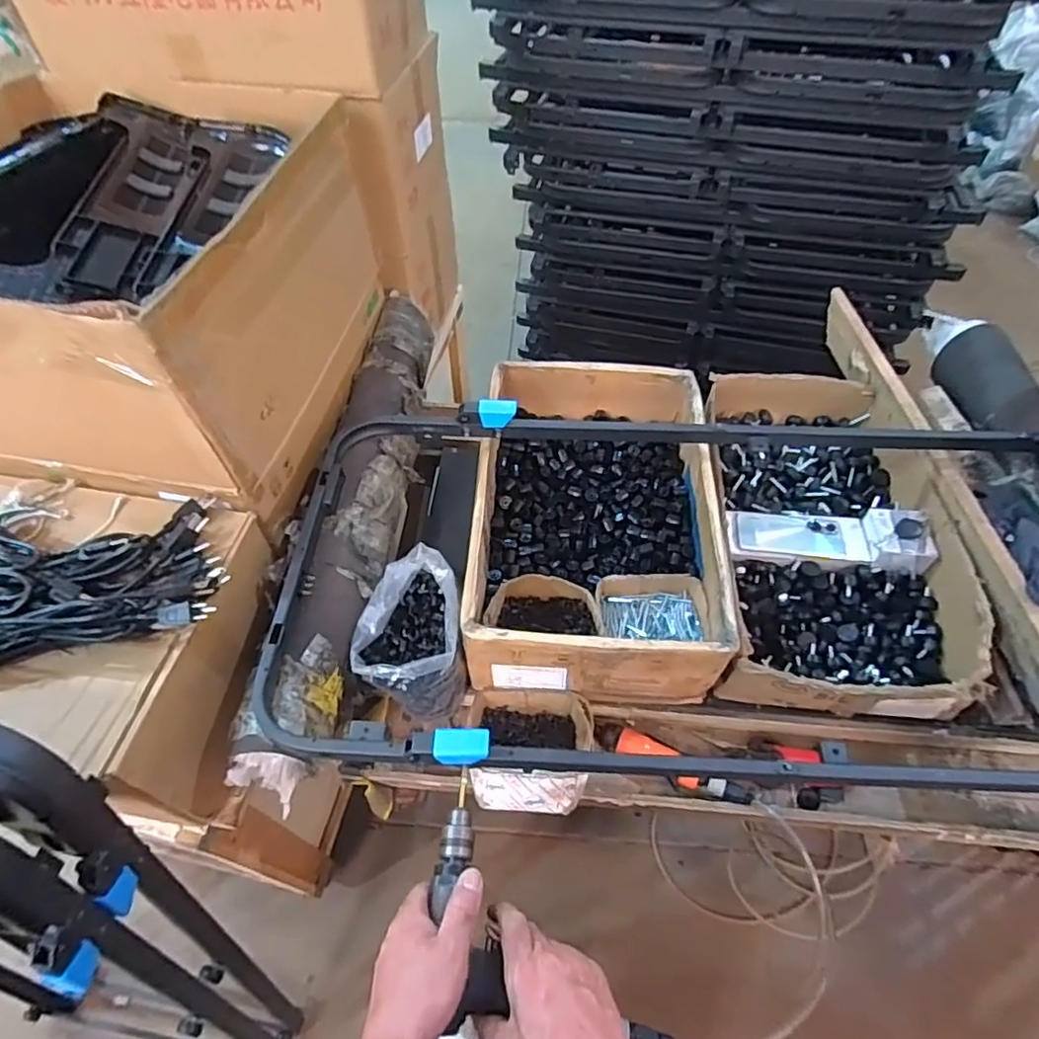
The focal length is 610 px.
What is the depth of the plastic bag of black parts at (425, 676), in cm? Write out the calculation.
Endpoints: (420, 542), (420, 721)
Real size ≈ 24.9 cm
Size in pixels = 721 − 542 = 179 px
Distance from the camera = focal length × real size / size in pixels = 610 × 24.9 / 179 = 84.9 cm
